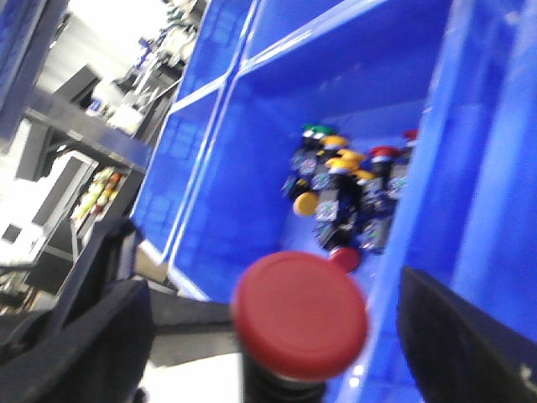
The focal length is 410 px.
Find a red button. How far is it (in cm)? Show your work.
Location: (300, 318)
Opposite edges: (234, 299), (365, 332)
Size in the image = sqrt((365 - 234)^2 + (332 - 299)^2) = 135 px
Real size: about 3.4 cm
Distance from the camera = focal length * real size / size in the image = 410 * 3.4 / 135 = 10.3 cm
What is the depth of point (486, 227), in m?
0.197
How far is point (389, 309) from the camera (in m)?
0.228
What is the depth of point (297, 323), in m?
0.102
